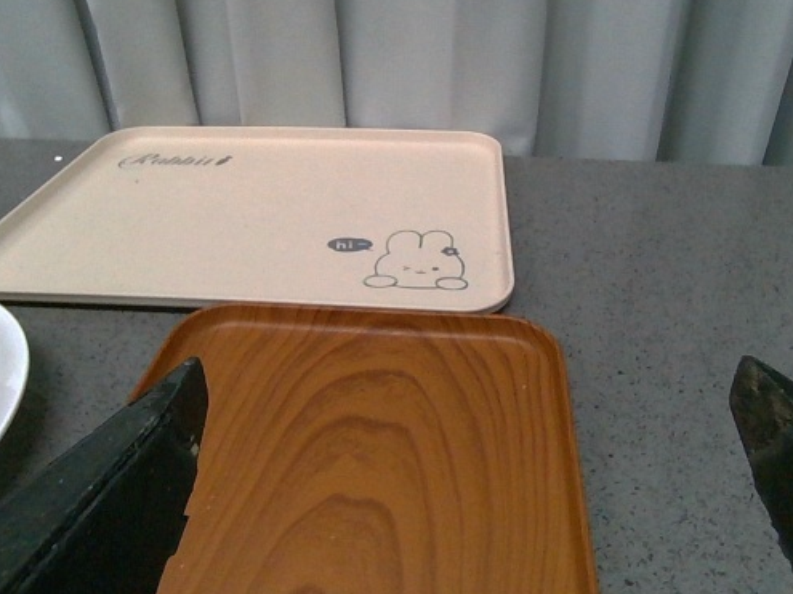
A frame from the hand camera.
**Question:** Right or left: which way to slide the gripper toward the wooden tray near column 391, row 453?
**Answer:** left

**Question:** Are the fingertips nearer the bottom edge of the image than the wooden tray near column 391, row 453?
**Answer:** No

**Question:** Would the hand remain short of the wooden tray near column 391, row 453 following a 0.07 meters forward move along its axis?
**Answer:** Yes

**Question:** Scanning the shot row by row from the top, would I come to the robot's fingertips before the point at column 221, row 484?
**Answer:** Yes

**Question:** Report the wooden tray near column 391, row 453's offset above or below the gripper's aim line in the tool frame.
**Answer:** Down: 0.181 meters

